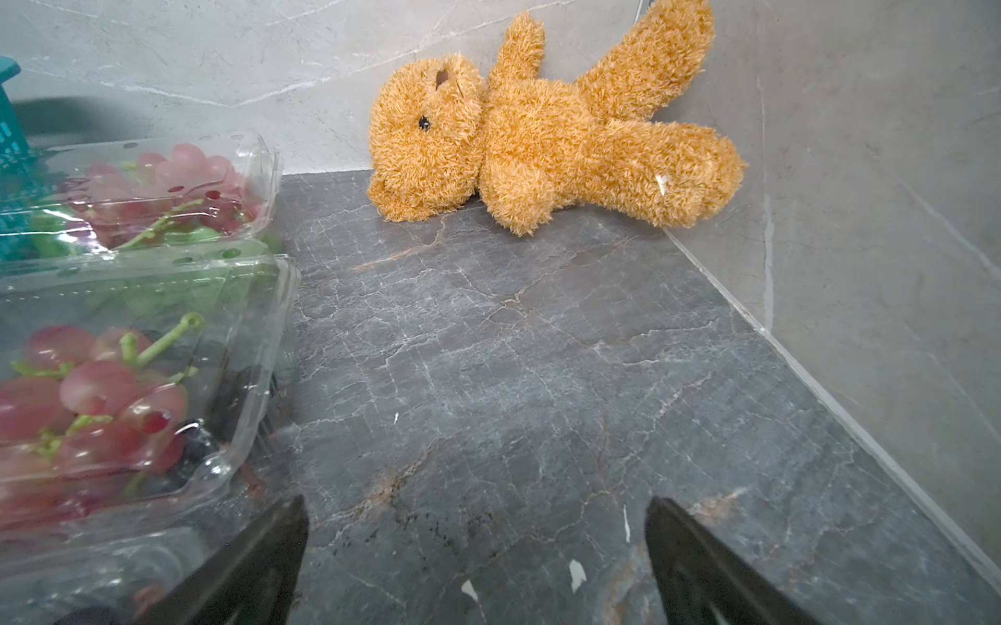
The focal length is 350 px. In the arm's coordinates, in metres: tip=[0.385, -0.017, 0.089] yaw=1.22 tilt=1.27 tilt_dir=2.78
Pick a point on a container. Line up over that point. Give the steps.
Container: at (120, 196)
Going straight down, the gripper lands at: (475, 583)
Offset right in the picture ≈ -0.214 m
Offset up in the picture ≈ 0.156 m
Picture right, in the arm's axes = (cos(yaw), sin(yaw)) = (cos(1.22), sin(1.22)) = (0.344, 0.939)
Picture up, in the arm's axes = (-sin(yaw), cos(yaw)) = (-0.939, 0.344)
Move = offset right * picture right + offset up * picture up = -0.214 * (0.344, 0.939) + 0.156 * (-0.939, 0.344) = (-0.220, -0.147) m
Target = tip + move = (0.385, -0.017) + (-0.220, -0.147) = (0.165, -0.164) m
Distance to move = sqrt((-0.220)^2 + (-0.147)^2) = 0.265 m
Already lined up (within 0.02 m)? 0.265 >= 0.02, so no
